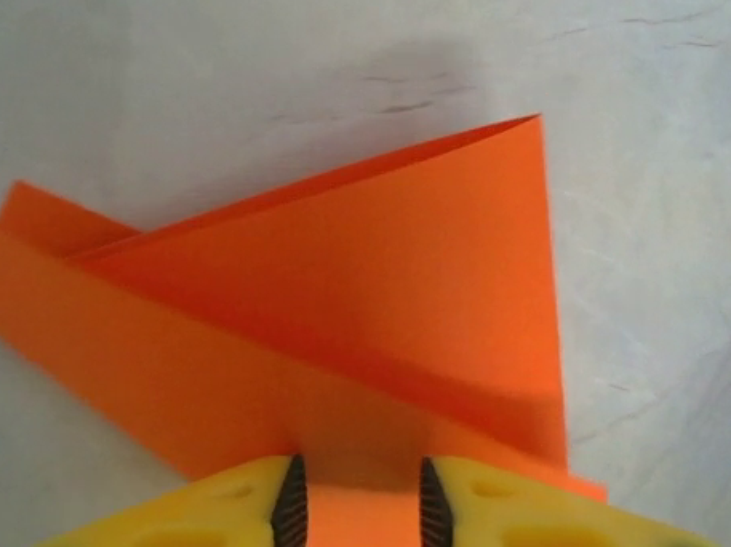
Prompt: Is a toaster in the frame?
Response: no

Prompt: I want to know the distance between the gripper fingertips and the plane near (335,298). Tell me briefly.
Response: Approximately 1.1 inches.

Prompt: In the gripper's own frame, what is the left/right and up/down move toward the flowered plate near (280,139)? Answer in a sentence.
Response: This image doesn't seem to have a flowered plate in it.

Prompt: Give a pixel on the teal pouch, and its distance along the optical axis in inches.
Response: I don't see any teal pouch in this image.

